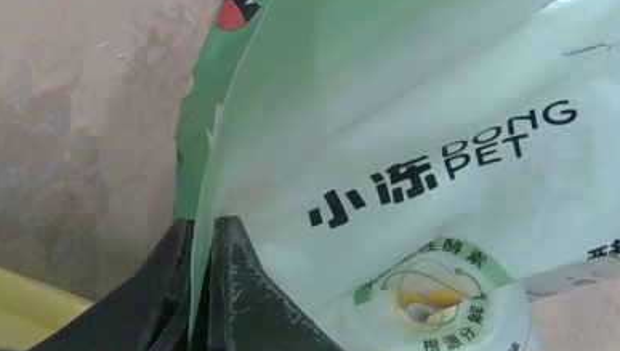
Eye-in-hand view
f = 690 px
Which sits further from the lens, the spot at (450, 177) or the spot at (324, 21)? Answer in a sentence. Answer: The spot at (450, 177) lies farther out.
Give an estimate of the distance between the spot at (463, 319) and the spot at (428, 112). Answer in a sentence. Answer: The distance is about 73 millimetres.
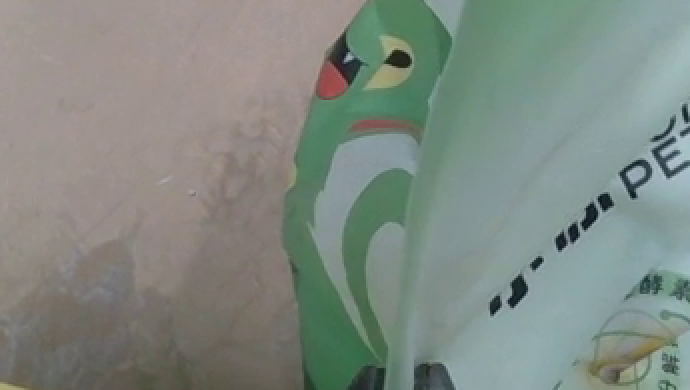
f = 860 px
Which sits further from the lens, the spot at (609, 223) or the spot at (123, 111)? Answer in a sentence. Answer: The spot at (123, 111) lies farther out.
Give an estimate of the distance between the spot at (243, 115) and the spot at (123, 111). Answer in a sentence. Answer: The distance is about 50 millimetres.
